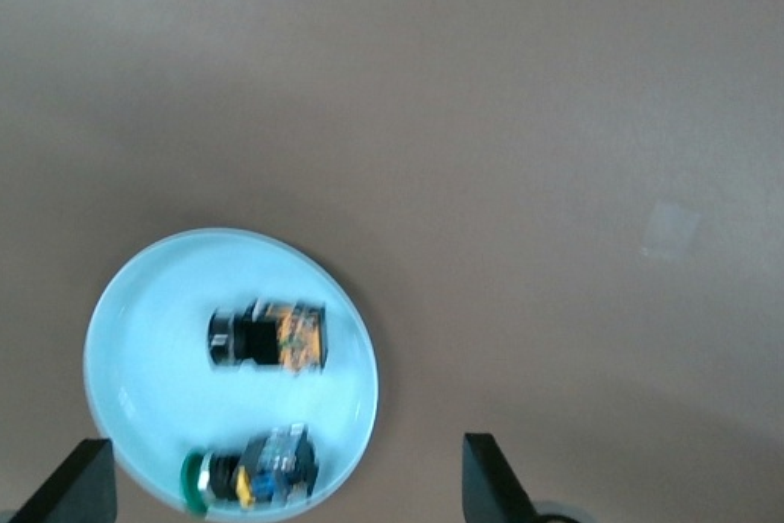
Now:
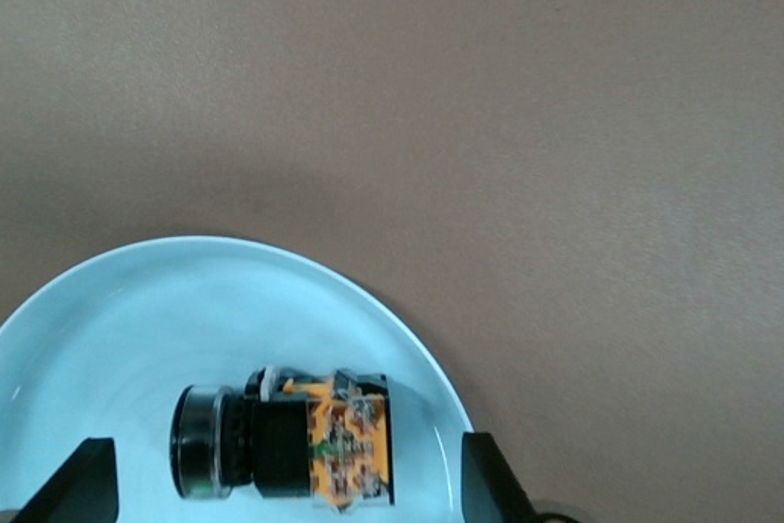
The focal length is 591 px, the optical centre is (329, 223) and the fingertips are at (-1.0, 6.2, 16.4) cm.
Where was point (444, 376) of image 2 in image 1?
[357, 312]
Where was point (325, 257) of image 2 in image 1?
[299, 241]
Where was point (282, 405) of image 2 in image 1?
[264, 324]
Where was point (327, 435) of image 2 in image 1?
[288, 335]
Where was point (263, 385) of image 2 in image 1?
[255, 309]
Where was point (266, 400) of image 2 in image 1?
[256, 318]
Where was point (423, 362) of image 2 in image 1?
[346, 303]
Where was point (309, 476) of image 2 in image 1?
[278, 357]
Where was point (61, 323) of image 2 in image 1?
[146, 274]
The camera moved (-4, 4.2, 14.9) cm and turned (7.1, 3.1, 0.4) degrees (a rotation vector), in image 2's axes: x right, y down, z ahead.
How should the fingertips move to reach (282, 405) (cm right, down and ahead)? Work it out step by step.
Match in image 1: (264, 324)
Lens distortion: small
Without the rotation = (264, 324) rotated by (-7.1, -3.1, -0.4) degrees = (230, 403)
Shift in x = 230 - 282 = -52 px
Pixels from centre = 230 - 329 = -99 px
Depth = (focal length * move right - pixels from centre * move ahead) / shift = (591 * (-4) - (-99) * 14.9) / (-52) = (-2364 - (-1475.1)) / (-52) = -888.9 / (-52) = 17.1 cm
Right of the camera = (x - centre x) * depth / focal length = (282 - 329) * 17.1 / 591 = -1.4 cm
Down from the camera = (y - centre y) * depth / focal length = (405 - 223) * 17.1 / 591 = 5.3 cm
From the fingertips = (right, down, depth) - fingertips = (-1.4, 5.3, 17.1) - (-1.0, 6.2, 16.4) = (-0.4, -0.9, 0.7) cm
Between the fingers? maybe
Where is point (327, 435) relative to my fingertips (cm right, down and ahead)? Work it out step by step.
Match in image 1: (288, 335)
Lens distortion: small
Without the rotation = (288, 335) rotated by (-7.1, -3.1, -0.4) degrees = (255, 414)
Shift in x = 255 - 327 = -72 px
Pixels from centre = 255 - 329 = -74 px
Depth = (focal length * move right - pixels from centre * move ahead) / shift = (591 * (-4) - (-74) * 14.9) / (-72) = (-2364 - (-1102.6)) / (-72) = -1261.4 / (-72) = 17.5 cm
Right of the camera = (x - centre x) * depth / focal length = (327 - 329) * 17.5 / 591 = -0.1 cm
Down from the camera = (y - centre y) * depth / focal length = (435 - 223) * 17.5 / 591 = 6.3 cm
From the fingertips = (right, down, depth) - fingertips = (-0.1, 6.3, 17.5) - (-1.0, 6.2, 16.4) = (0.9, 0.1, 1.1) cm
Between the fingers? maybe
